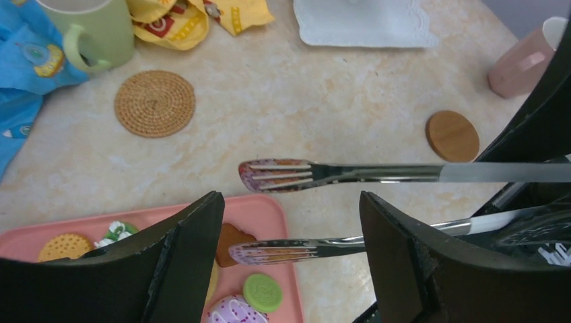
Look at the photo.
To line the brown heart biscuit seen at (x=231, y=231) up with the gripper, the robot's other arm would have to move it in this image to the right.
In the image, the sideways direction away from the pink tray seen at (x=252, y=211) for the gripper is right.
